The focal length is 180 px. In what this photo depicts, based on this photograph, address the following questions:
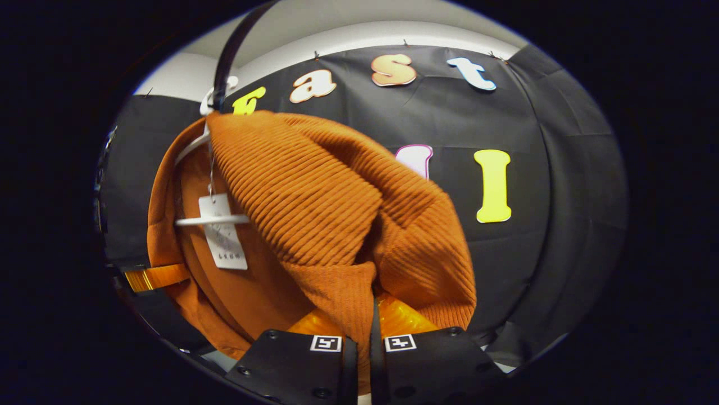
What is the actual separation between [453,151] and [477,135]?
0.445 feet

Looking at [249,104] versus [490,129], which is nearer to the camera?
[490,129]

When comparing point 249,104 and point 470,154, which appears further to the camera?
point 249,104

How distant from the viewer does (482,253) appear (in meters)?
0.52

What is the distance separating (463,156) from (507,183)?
0.681 feet

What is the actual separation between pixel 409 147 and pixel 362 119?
0.22 metres

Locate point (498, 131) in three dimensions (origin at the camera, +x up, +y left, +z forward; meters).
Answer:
(0.330, -0.530, 0.470)

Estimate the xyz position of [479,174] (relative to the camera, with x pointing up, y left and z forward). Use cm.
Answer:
(12.6, -40.8, 50.5)

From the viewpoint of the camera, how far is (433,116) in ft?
1.75

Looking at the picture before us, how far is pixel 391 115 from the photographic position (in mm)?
572

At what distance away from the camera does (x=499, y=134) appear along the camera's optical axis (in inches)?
18.50

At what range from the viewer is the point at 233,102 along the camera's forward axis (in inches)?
28.16

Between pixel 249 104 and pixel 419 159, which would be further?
pixel 249 104

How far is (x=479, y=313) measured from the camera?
1.709 feet

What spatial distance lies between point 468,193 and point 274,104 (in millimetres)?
955

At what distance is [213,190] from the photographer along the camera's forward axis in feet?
0.45

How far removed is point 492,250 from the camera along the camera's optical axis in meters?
0.51

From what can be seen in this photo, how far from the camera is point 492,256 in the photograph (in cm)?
50.6

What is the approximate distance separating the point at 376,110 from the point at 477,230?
0.62 m

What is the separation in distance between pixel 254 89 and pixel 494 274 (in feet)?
5.23

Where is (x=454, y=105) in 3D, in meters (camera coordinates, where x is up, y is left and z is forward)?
(0.441, -0.361, 0.507)
